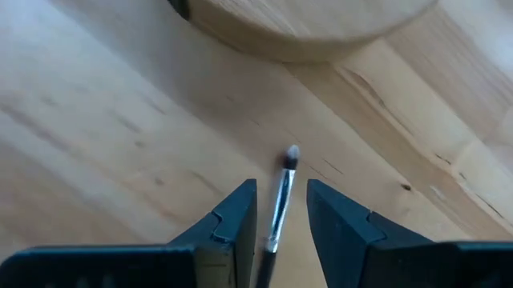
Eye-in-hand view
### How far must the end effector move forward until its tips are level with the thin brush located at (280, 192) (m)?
Something like 0.011m.

